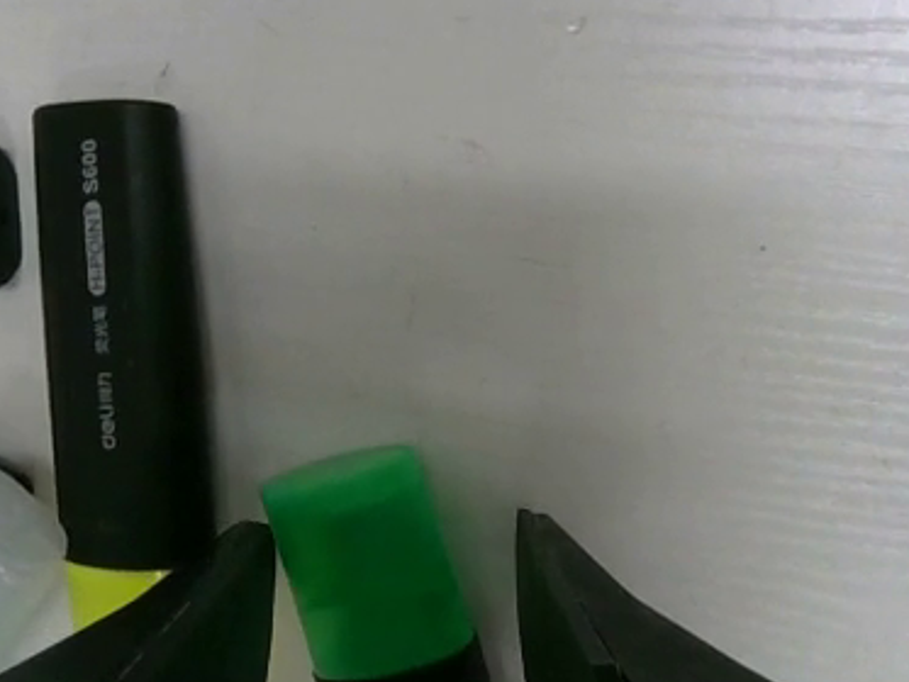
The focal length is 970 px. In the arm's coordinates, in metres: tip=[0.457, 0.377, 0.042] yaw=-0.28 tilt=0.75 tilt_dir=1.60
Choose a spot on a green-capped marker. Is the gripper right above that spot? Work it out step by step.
Green-capped marker: pixel (357, 527)
Going straight down, the gripper lands at: (394, 538)
Gap right in the picture ~ -0.002 m
Gap up in the picture ~ 0.005 m
Picture right, in the arm's axes = (cos(yaw), sin(yaw)) = (cos(-0.28), sin(-0.28)) = (0.961, -0.276)
Picture up, in the arm's axes = (-sin(yaw), cos(yaw)) = (0.276, 0.961)
Move = gap right * picture right + gap up * picture up = -0.002 * (0.961, -0.276) + 0.005 * (0.276, 0.961) = (-0.001, 0.005) m
Target = tip + move = (0.457, 0.377) + (-0.001, 0.005) = (0.456, 0.382) m
Distance to move = sqrt((-0.001)**2 + 0.005**2) = 0.005 m
Lined up (within 0.02 m)? 0.005 < 0.02, so yes
